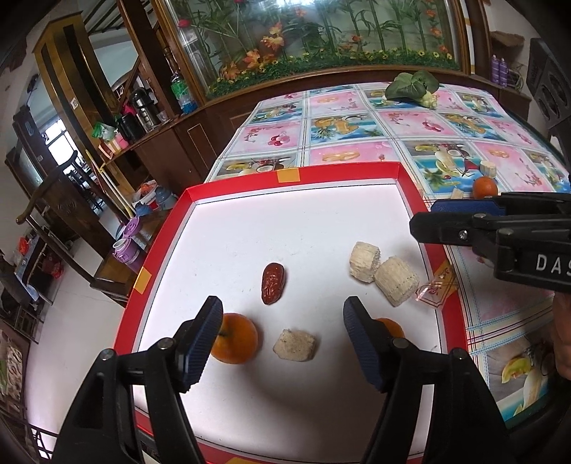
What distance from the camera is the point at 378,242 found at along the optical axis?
0.18 metres

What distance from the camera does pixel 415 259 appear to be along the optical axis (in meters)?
0.16

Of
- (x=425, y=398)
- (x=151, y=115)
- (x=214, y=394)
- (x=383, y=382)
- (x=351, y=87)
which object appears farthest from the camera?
(x=151, y=115)

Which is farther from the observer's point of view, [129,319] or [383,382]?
[129,319]

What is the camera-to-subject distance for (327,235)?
0.636 ft

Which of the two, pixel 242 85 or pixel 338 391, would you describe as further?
pixel 242 85

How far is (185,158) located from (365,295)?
1.50 m

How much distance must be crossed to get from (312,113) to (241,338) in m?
0.47

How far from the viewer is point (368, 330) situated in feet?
0.27

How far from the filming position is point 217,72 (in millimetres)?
1066

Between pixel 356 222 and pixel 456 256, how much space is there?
3.96 inches

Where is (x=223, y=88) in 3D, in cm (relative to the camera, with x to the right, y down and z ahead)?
(-38.3, -97.9, 112.1)

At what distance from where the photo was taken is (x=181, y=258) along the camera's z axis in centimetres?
21.8

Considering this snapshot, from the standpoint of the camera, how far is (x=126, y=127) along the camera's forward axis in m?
1.11

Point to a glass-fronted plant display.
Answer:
[314, 32]

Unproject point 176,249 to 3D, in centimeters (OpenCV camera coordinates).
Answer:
(-12.2, 0.9, 23.0)

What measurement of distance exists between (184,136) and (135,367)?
1.50m

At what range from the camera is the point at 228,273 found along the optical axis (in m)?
0.19
